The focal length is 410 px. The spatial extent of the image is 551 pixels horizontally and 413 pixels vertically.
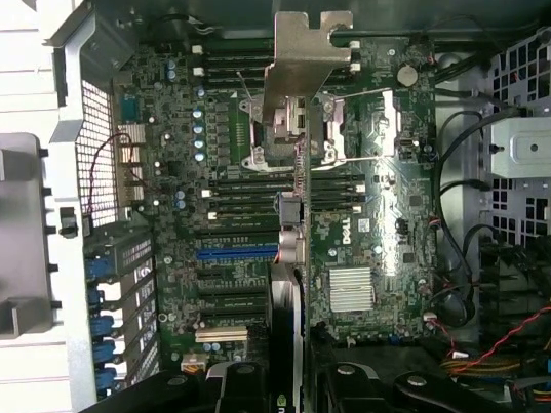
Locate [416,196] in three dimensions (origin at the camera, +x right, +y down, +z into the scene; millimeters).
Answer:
(140, -10, 406)

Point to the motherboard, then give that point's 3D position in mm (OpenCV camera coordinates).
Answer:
(374, 221), at (99, 16, 406)

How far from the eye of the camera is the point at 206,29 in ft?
1.198

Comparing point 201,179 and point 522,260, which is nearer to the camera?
point 522,260

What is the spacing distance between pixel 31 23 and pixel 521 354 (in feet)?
1.802

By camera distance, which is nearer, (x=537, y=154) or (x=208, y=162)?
(x=537, y=154)

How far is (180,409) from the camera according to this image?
9.3 cm

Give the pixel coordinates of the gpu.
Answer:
(291, 272)

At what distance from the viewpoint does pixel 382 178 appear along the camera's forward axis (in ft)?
1.325

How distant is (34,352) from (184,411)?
418 mm

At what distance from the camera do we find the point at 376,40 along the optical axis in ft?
1.296

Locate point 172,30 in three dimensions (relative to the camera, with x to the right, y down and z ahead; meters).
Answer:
(-0.091, -0.157, 0.359)

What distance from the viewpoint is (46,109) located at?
15.99 inches

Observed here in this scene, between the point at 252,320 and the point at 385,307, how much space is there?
0.136 metres

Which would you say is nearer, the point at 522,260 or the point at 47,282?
the point at 522,260

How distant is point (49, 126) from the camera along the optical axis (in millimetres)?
407

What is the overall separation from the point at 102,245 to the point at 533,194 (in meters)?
0.361

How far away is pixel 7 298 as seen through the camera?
16.04 inches

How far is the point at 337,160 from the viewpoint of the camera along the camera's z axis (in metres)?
0.398
